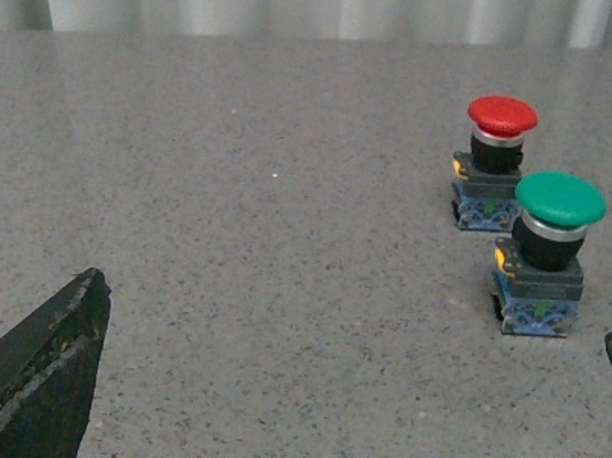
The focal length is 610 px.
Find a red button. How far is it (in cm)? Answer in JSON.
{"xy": [506, 117], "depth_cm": 33.7}
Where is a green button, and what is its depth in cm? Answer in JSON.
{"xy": [557, 198], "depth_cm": 26.1}
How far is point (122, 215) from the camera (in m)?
0.378
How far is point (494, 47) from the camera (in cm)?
67.5
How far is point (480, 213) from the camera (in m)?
0.366
